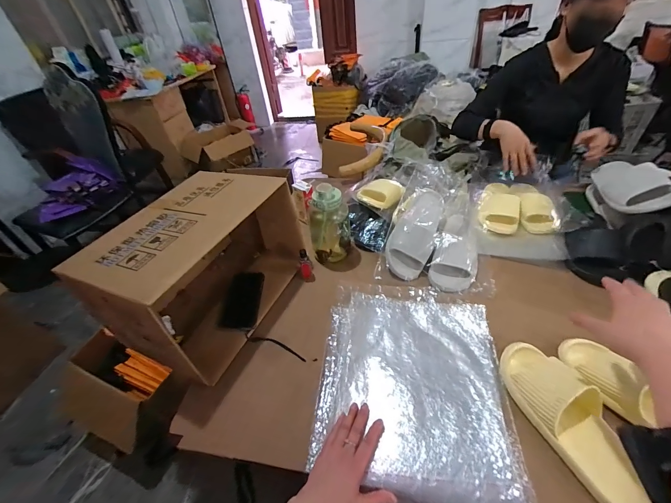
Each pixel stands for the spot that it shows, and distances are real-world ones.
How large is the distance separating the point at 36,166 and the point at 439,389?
2.099 m

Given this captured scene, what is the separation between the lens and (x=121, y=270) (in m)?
0.518

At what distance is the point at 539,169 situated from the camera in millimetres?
1024

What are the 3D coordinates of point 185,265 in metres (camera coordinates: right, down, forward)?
(-0.245, 0.023, 0.494)

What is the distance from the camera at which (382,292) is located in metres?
0.727

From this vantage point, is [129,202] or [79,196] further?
[129,202]

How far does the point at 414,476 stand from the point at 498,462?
133 mm

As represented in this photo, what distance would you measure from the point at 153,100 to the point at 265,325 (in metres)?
2.466

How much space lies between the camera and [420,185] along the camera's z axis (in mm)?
887

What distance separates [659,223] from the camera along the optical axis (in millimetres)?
691

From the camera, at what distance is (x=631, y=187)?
77.8 cm

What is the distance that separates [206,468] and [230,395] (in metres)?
0.734

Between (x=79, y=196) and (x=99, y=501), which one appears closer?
(x=99, y=501)

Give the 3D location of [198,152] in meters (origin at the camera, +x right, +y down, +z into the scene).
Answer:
(-1.089, -0.790, 2.407)

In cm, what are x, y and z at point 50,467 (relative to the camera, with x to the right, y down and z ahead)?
(-112.9, 85.7, 119.8)

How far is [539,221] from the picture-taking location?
34.11 inches

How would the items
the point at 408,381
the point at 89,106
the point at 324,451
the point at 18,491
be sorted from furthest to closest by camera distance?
the point at 89,106, the point at 18,491, the point at 408,381, the point at 324,451

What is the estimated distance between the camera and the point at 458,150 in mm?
1274

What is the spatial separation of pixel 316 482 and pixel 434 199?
0.686m

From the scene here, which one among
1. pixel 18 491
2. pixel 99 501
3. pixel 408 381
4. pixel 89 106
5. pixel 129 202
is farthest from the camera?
pixel 129 202

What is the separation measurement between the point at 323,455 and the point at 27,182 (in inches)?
87.36

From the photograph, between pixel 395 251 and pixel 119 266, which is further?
pixel 395 251

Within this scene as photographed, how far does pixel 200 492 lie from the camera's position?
1062 mm
